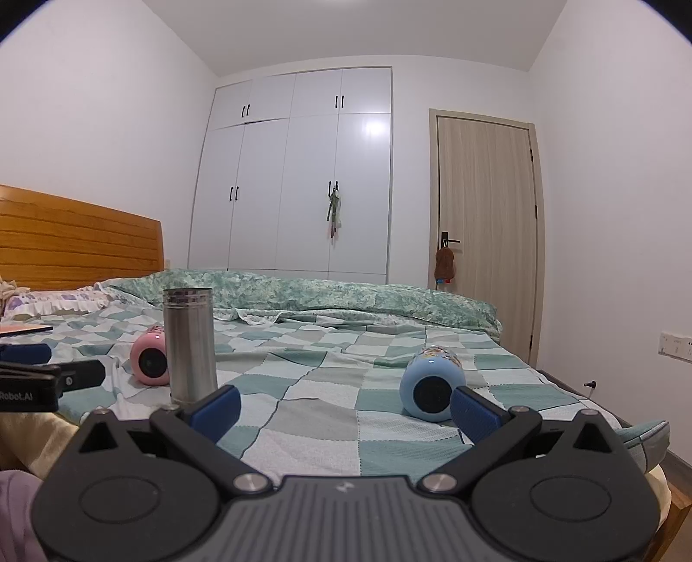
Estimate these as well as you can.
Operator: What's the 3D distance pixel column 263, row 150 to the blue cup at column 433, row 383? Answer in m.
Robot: 2.65 m
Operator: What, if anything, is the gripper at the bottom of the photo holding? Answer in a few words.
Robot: Nothing
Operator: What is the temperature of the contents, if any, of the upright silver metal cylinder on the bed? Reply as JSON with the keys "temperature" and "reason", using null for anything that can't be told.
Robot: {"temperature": null, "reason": "A photo can't show the temperature of what may be inside the cylinder."}
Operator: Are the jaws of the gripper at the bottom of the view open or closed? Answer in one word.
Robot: Open
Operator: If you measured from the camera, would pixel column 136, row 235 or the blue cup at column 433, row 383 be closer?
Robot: the blue cup at column 433, row 383
